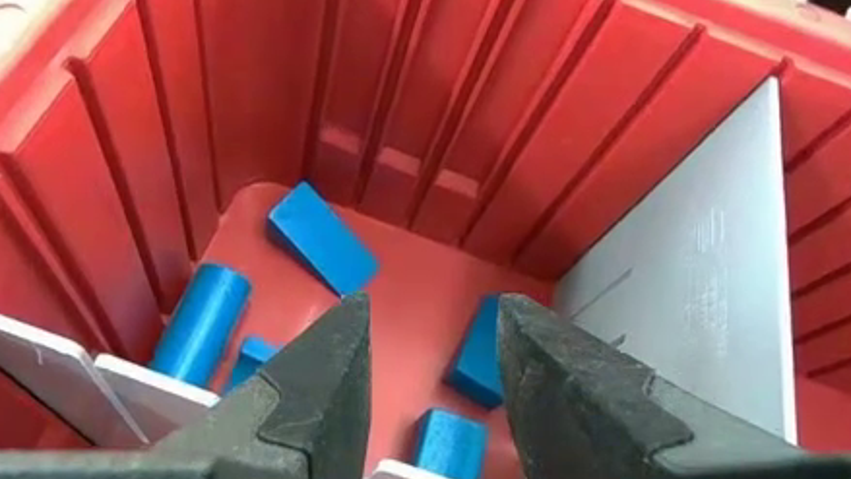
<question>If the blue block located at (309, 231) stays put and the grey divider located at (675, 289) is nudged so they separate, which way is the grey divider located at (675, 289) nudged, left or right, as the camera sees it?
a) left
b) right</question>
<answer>b) right</answer>
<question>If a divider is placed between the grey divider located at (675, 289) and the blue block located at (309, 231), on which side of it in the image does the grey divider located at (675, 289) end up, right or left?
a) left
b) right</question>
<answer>b) right</answer>
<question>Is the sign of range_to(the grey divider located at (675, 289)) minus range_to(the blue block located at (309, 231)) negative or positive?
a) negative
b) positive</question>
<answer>a) negative</answer>
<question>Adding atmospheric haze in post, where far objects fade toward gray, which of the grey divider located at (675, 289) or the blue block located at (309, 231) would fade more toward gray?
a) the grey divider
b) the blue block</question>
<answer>b) the blue block</answer>
